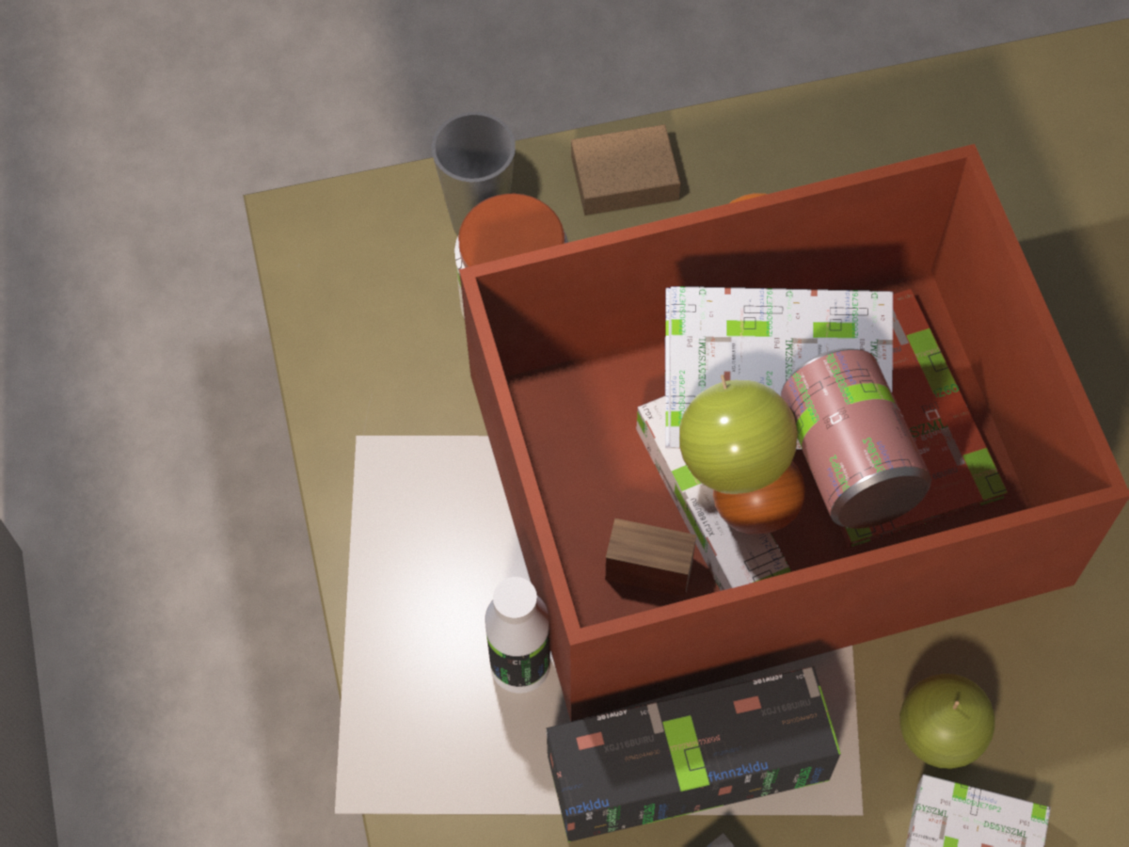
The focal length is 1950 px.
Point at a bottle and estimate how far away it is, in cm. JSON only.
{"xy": [517, 636], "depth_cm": 135.6}
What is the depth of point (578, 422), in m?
1.55
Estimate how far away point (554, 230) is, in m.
1.51
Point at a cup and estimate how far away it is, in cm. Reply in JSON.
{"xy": [472, 157], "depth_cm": 159.3}
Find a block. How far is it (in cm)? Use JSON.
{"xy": [649, 557], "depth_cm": 144.8}
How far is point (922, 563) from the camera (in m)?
1.34
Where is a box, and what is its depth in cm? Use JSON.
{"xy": [691, 753], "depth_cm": 136.0}
